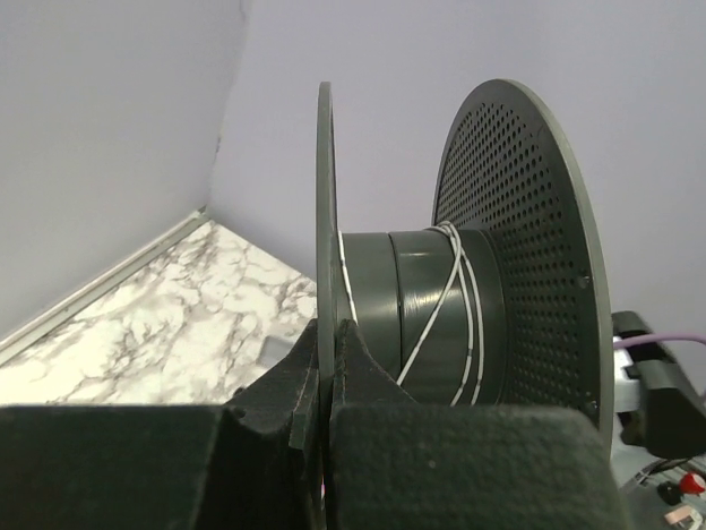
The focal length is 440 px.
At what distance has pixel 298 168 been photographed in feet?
2.77

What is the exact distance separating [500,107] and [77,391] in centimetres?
63.7

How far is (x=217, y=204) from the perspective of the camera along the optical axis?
962mm

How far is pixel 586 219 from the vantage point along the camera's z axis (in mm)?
123

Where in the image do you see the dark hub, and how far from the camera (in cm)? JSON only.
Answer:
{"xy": [423, 311], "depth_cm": 16.4}

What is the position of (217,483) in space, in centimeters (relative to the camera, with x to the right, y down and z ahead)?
(-1.1, 1.8, 3.6)

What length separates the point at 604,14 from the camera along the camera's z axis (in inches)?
22.16

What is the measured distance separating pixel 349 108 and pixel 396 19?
154 millimetres

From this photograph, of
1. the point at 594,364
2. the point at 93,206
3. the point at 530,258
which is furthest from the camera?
the point at 93,206

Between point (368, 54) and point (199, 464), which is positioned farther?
point (368, 54)

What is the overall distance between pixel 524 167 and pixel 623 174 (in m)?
0.61

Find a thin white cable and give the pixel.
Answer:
(468, 323)

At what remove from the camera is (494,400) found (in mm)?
167

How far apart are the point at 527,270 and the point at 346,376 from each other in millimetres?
88

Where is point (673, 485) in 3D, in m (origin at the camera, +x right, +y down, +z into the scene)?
(0.630, 0.432, 0.851)

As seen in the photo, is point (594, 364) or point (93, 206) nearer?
point (594, 364)

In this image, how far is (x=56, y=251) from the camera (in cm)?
61.5

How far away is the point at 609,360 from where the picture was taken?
0.12 m

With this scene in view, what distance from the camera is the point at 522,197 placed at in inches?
6.09
